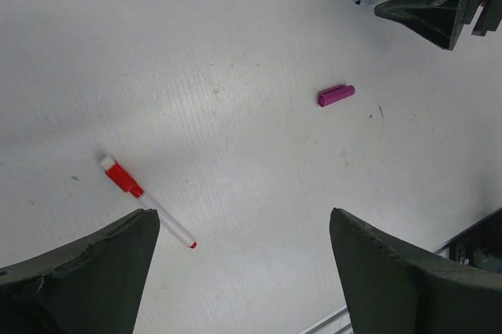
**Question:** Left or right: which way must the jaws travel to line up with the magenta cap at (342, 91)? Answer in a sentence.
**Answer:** With the gripper as reference, the magenta cap at (342, 91) sits to the right.

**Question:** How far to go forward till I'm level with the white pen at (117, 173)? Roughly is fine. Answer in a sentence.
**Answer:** The approach depth from the fingertips to the white pen at (117, 173) is about 7 cm.

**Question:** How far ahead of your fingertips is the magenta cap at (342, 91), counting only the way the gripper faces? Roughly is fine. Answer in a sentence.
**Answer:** The forward offset of the magenta cap at (342, 91) from the gripper's fingertips along the tool axis is 19 cm.

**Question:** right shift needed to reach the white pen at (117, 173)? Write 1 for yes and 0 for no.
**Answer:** 0

